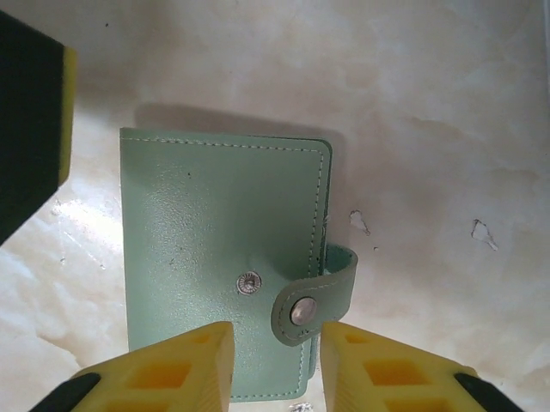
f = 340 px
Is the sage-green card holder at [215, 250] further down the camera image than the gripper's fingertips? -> no
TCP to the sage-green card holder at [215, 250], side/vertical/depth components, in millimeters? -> left: 22 mm, up: 6 mm, forward: 36 mm
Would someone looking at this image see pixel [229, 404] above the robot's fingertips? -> no
